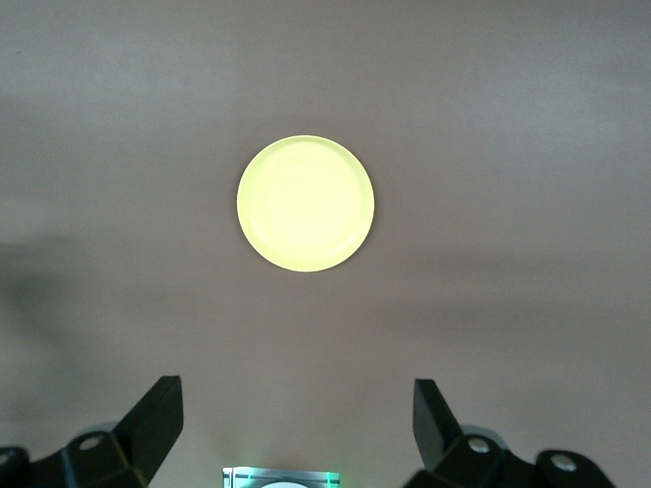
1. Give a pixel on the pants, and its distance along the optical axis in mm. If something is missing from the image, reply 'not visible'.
not visible
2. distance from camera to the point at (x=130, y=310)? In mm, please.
That's 587 mm.
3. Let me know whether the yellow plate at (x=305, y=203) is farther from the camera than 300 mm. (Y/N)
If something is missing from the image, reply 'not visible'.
Y.
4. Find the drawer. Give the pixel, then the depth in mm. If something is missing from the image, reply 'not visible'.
not visible
